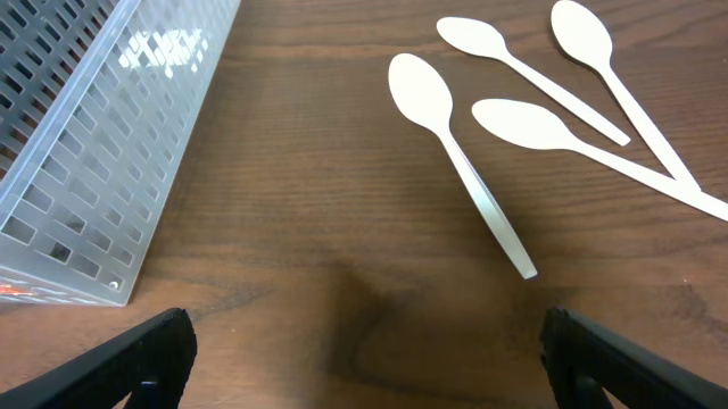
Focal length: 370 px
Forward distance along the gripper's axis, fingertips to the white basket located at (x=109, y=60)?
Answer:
About 0.116 metres.
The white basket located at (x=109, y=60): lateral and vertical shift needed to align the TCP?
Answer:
Left: 0.122 metres, up: 0.060 metres.
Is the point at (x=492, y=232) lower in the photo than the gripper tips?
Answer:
No.
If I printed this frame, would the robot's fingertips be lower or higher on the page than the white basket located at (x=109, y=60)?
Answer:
Lower.
